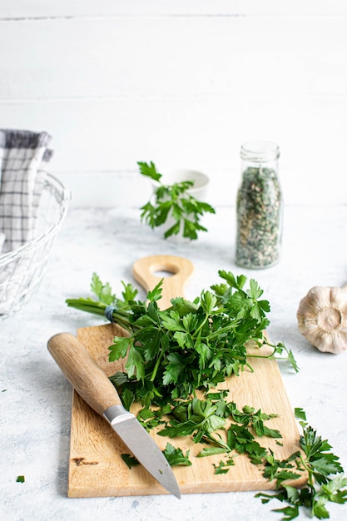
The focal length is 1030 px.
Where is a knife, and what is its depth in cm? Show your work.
Position in the image: (109, 406)
Edges: (54, 334), (179, 498)
Apparent size = sqrt((179 - 54)**2 + (498 - 334)**2) = 206 px
Real size ~ 18.6 cm
Distance = focal length * real size / apparent size = 1030 * 18.6 / 206 = 93.0 cm
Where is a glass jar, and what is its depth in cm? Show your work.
Position in the image: (259, 206)
Edges: (259, 268), (260, 141)
Apparent size = sqrt((260 - 259)**2 + (268 - 141)**2) = 127 px
Real size ~ 14.4 cm
Distance = focal length * real size / apparent size = 1030 * 14.4 / 127 = 116.8 cm
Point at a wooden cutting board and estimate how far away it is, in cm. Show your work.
Position in the image: (200, 475)
Edges: (71, 442), (284, 389)
Apparent size = sqrt((284 - 71)**2 + (442 - 389)**2) = 219 px
Real size ~ 19.5 cm
Distance = focal length * real size / apparent size = 1030 * 19.5 / 219 = 91.7 cm
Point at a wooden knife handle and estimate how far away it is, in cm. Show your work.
Position in the image: (83, 372)
Edges: (54, 334), (110, 406)
Apparent size = sqrt((110 - 54)**2 + (406 - 334)**2) = 91 px
Real size ~ 8.5 cm
Distance = focal length * real size / apparent size = 1030 * 8.5 / 91 = 96.2 cm
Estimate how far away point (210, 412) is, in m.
0.93
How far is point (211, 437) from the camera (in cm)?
91.1
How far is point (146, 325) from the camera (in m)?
0.98
